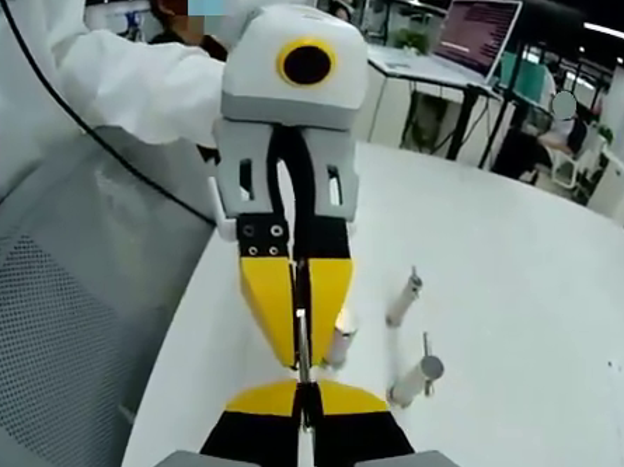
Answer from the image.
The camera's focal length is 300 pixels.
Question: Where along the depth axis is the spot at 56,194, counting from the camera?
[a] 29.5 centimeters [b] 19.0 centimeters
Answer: [b] 19.0 centimeters

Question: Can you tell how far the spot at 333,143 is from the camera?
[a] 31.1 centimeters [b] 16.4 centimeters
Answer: [b] 16.4 centimeters

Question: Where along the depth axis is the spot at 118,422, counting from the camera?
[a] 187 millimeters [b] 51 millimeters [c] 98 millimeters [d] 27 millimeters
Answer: [a] 187 millimeters

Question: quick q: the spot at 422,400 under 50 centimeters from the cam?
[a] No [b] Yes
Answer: [b] Yes

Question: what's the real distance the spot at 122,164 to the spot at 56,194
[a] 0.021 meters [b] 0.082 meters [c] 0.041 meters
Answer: [b] 0.082 meters

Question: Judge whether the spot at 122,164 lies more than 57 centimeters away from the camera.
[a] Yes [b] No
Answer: [b] No

